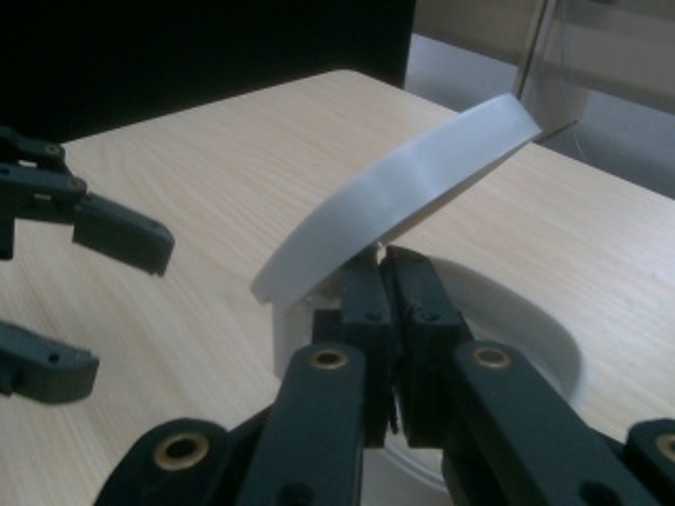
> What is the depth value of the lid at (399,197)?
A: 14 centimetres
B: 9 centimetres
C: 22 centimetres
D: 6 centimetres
B: 9 centimetres
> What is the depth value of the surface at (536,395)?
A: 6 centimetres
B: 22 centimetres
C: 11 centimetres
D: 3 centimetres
A: 6 centimetres
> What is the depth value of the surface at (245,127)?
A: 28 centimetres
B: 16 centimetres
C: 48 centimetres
C: 48 centimetres
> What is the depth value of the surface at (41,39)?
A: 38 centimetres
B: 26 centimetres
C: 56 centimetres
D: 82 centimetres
D: 82 centimetres
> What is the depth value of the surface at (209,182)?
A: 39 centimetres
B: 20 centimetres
A: 39 centimetres
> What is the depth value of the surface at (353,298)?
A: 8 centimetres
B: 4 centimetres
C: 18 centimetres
A: 8 centimetres
